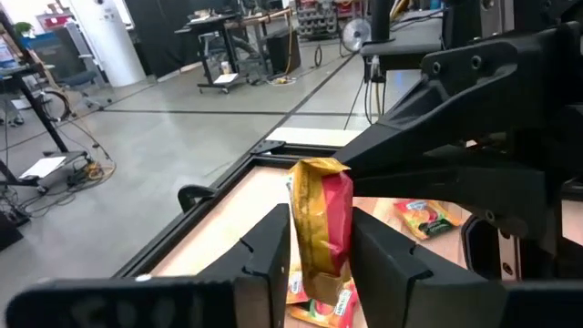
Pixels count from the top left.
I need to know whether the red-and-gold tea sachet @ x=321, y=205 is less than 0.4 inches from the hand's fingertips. No
